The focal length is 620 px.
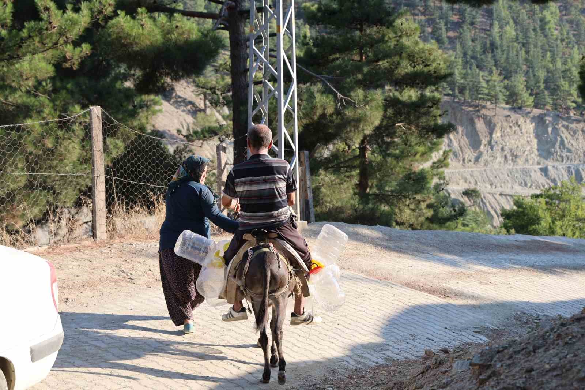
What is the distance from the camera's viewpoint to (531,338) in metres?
4.15

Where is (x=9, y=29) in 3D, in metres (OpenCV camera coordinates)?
(-6.94, -4.05, 15.09)

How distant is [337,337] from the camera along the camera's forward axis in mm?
6766

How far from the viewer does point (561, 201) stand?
1923 inches

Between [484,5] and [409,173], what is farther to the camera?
[409,173]

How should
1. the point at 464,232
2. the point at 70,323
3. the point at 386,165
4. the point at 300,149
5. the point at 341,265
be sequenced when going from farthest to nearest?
the point at 386,165 > the point at 300,149 > the point at 464,232 > the point at 341,265 > the point at 70,323

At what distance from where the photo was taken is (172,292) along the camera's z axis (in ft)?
21.3

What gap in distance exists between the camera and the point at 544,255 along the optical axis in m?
14.6

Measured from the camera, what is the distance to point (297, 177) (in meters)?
13.4

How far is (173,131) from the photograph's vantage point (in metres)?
59.9

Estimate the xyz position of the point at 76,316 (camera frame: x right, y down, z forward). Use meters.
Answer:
(-2.55, 1.43, 7.25)

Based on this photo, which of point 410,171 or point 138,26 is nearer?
point 138,26

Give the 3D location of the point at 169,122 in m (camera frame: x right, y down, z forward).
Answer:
(-12.44, -7.34, 62.22)

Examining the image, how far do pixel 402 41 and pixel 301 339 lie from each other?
1982cm

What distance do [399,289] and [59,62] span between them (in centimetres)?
1141

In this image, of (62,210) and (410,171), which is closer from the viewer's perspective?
(62,210)

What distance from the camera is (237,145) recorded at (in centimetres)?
1652

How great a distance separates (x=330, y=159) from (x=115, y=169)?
11.2m

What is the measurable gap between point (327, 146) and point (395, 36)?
5452 millimetres

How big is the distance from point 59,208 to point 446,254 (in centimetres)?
896

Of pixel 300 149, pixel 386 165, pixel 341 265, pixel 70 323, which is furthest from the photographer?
pixel 386 165

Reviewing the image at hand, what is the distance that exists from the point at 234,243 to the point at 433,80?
2110cm

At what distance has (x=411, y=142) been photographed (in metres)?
26.5
